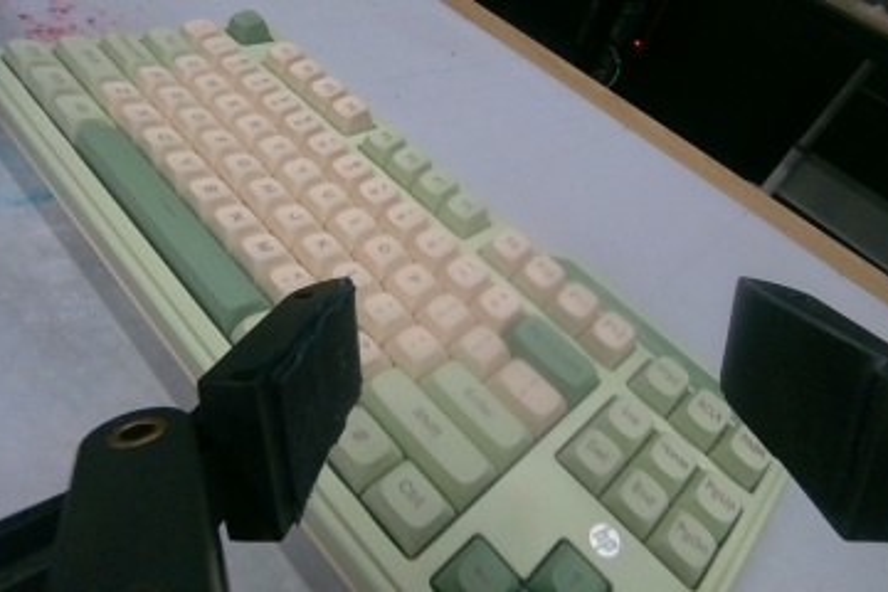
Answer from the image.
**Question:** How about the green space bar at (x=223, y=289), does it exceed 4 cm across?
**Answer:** no

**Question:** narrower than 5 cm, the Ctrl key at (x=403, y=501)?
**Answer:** yes

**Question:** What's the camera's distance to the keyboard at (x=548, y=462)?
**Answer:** 17.8 cm

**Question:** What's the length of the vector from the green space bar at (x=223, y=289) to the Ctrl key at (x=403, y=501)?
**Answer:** 9.5 cm

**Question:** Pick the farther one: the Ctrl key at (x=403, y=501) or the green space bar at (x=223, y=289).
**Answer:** the green space bar

